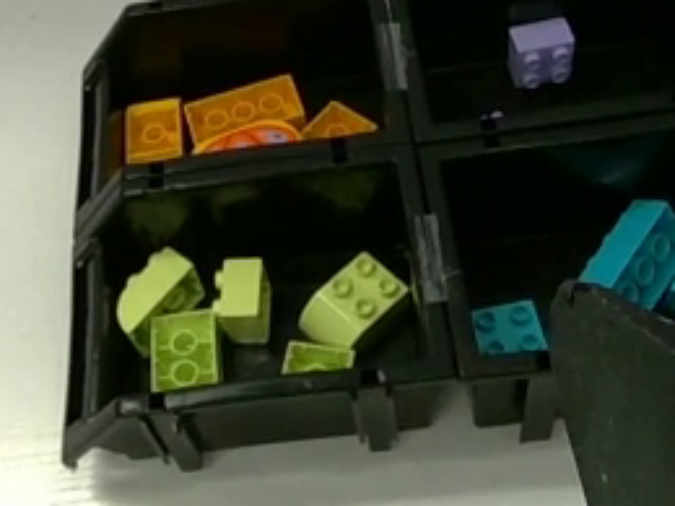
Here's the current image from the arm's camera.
The yellow-green brick near x=364, y=294 has a depth from the camera of 49.7 cm.
The scene depth at the orange lego near x=266, y=99 is 57.9 cm.
The actual distance between the yellow-green brick near x=364, y=294 and the orange brick near x=336, y=112 is close to 11.6 cm.
The orange brick near x=336, y=112 appears at a camera distance of 56.9 cm.
